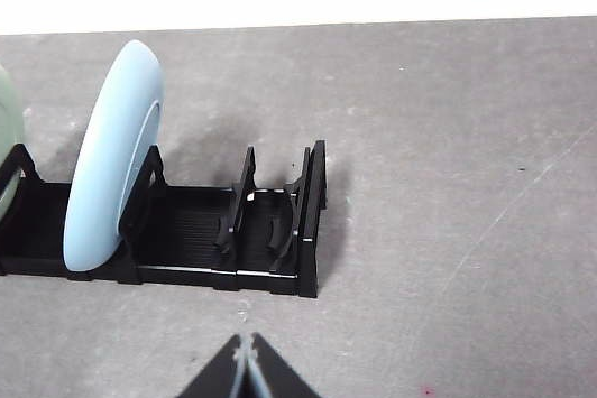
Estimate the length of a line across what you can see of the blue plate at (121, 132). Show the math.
True size ≈ 18.3 cm
Opposite edges: (76, 270), (149, 49)
Apparent size = √((149 - 76)² + (270 - 49)²) = 233 px
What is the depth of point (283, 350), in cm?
41.6
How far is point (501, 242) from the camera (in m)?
0.452
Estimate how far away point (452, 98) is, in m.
0.584
